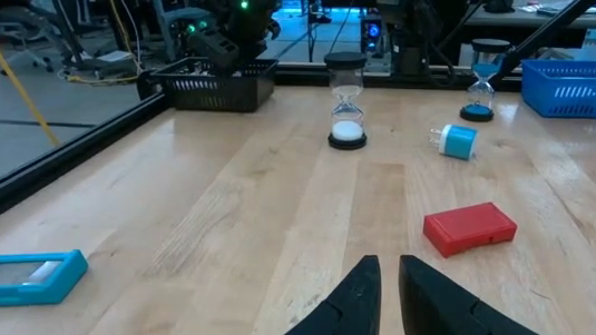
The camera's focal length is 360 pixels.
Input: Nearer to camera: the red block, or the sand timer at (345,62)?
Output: The red block is closer.
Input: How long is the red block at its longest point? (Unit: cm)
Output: Probably 6.4cm.
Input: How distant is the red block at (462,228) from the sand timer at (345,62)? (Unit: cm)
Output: My estimate is 21.5cm.
